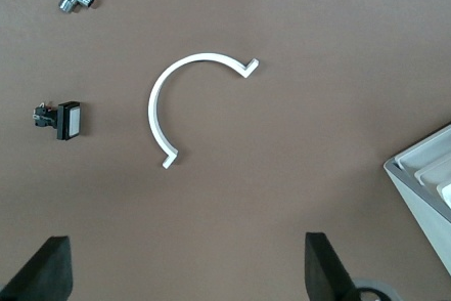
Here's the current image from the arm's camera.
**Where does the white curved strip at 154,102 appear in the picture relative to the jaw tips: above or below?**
above

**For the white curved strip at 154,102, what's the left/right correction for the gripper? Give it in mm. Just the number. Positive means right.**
-74

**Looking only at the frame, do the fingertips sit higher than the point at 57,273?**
yes

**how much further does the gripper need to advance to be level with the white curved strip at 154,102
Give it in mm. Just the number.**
394

